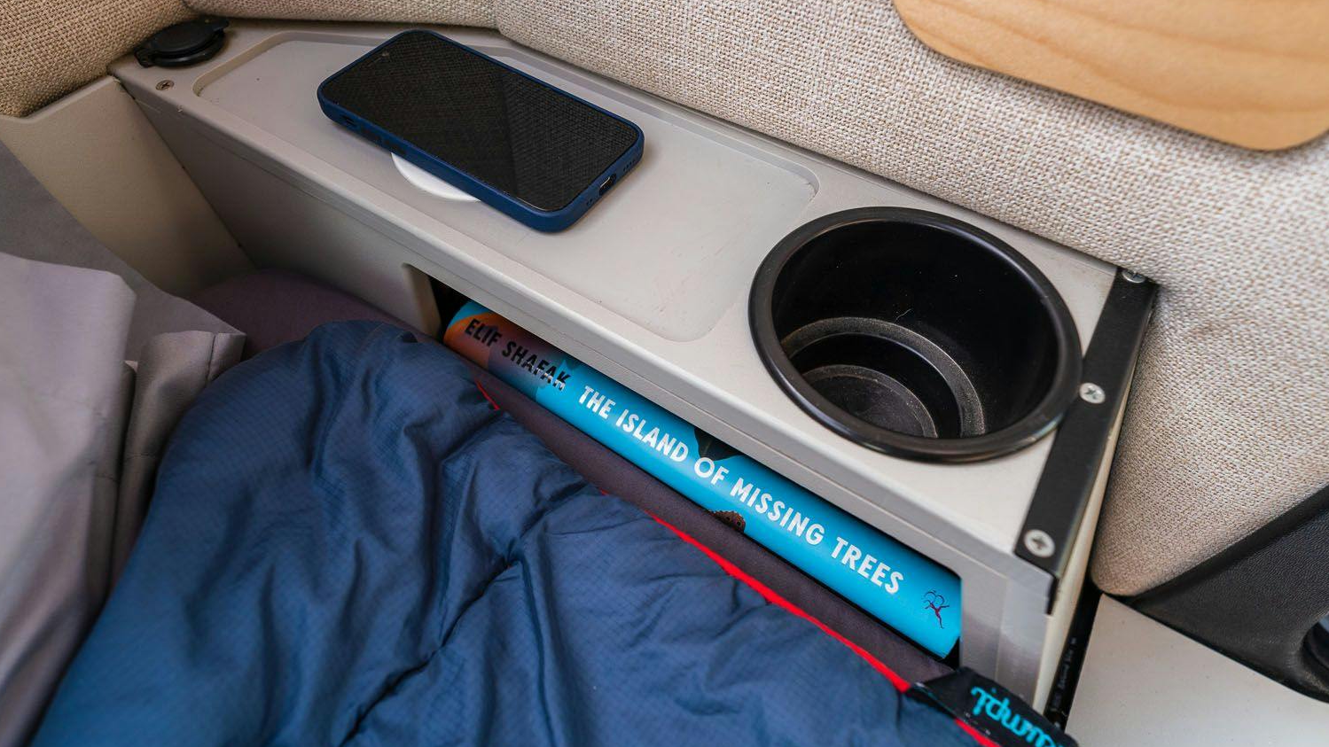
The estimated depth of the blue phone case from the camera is 13.8in.
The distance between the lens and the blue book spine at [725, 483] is 13.7in.
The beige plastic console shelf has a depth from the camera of 13.0in.
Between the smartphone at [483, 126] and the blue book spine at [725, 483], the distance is 6.5in.
